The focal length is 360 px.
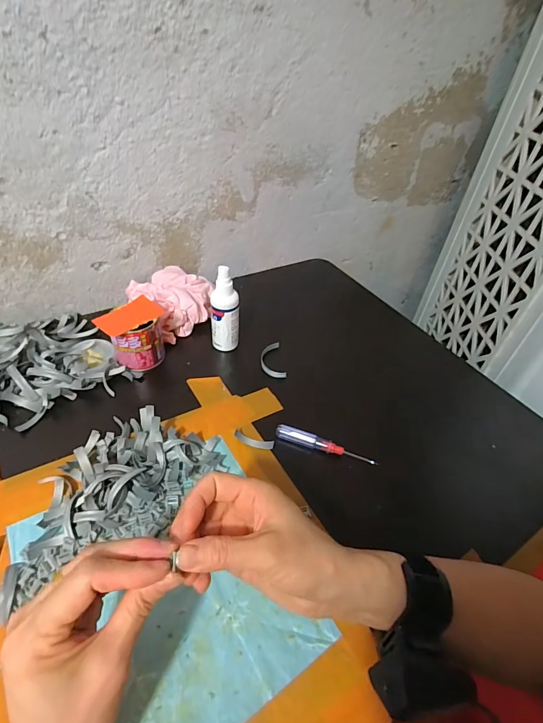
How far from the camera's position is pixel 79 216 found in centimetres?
50.1

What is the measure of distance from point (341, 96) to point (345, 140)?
0.071m

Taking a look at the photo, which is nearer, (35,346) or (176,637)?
(176,637)

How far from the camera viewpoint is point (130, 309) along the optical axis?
1.617 ft

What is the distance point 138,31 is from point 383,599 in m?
0.615

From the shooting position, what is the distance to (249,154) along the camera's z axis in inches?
22.57

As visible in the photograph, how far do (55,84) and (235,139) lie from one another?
236mm

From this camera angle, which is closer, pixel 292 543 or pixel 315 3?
pixel 292 543

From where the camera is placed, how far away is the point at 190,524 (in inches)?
9.76

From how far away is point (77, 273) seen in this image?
546mm

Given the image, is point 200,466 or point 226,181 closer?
point 200,466

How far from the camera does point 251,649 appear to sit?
293 mm

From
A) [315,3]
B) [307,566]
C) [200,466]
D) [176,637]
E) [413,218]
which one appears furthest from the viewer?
[413,218]

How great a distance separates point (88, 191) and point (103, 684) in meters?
0.521

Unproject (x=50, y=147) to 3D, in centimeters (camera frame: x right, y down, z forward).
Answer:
(-26.7, -25.9, 44.1)

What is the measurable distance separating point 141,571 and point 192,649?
132 mm

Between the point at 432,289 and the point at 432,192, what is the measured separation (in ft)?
0.759

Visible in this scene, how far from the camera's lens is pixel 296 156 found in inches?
24.26

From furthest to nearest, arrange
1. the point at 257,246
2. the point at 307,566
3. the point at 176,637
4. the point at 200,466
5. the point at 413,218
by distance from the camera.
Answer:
the point at 413,218 > the point at 257,246 > the point at 200,466 > the point at 176,637 > the point at 307,566

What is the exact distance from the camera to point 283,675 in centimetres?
28.2

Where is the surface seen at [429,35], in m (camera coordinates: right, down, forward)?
(0.261, -0.536, 0.599)

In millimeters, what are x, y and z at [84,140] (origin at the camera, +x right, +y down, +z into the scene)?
(-233, -275, 454)

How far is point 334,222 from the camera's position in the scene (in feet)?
2.448
